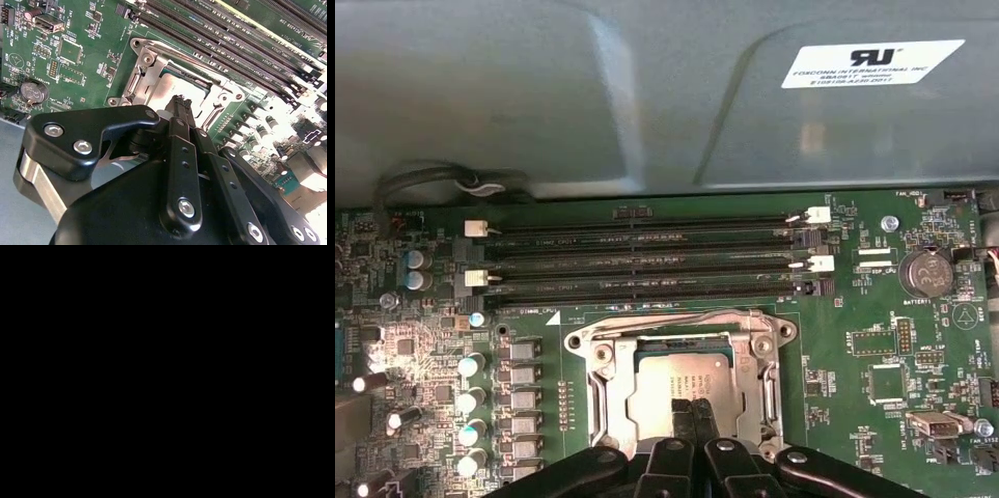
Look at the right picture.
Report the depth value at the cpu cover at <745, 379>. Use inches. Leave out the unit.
6.9
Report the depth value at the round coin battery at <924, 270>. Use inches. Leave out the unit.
7.2
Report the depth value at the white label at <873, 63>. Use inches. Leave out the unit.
3.2
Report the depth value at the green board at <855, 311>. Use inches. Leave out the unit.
7.3
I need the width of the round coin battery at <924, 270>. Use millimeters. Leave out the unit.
24
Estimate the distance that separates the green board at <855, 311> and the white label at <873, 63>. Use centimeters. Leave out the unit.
13.1
